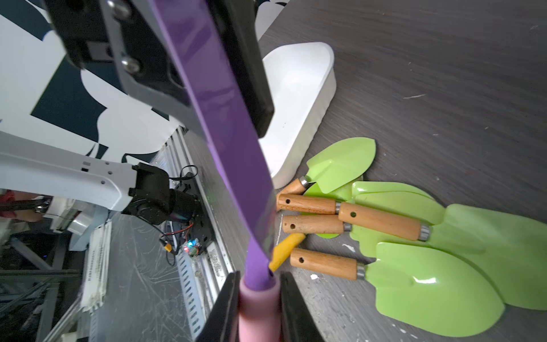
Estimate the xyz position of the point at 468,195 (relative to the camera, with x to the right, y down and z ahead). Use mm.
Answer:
(218, 22, 203)

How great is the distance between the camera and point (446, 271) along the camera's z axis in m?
0.188

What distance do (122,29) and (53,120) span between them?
0.675 meters

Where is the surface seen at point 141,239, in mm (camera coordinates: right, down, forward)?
(-350, 180, 551)

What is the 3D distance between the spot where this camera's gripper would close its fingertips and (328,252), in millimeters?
196

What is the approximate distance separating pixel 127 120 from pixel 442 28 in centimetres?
74.1

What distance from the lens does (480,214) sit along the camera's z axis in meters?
0.181

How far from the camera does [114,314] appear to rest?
0.511m

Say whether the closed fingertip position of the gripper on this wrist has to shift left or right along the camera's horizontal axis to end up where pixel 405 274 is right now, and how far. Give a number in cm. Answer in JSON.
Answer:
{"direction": "right", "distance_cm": 15.3}

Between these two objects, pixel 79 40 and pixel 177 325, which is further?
pixel 177 325

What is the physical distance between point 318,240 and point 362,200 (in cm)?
8.1

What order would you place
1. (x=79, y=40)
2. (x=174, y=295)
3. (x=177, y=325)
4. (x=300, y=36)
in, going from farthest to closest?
1. (x=300, y=36)
2. (x=174, y=295)
3. (x=177, y=325)
4. (x=79, y=40)

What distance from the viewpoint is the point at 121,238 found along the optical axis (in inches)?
24.61

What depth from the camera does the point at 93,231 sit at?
0.699 meters

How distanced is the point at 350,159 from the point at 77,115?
702 mm

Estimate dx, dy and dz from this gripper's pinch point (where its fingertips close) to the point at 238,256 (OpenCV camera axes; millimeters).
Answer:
(-45, 89, 246)

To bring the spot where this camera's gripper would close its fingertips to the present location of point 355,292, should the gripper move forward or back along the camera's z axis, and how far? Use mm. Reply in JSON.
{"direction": "forward", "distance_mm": 136}

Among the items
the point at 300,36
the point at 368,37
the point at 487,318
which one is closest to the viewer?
the point at 487,318

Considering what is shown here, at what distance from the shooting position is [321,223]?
0.809 feet

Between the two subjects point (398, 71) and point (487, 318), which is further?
point (398, 71)

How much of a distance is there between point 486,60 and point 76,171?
55.0cm

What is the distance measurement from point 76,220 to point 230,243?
69.7 cm

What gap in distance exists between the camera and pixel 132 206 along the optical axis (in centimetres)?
32.5

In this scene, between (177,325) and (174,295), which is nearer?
(177,325)

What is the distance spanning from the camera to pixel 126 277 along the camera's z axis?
0.532 m

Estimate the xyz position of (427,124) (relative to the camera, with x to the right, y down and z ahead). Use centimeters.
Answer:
(20.9, -5.7, 24.3)

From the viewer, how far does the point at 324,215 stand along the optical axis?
9.93 inches
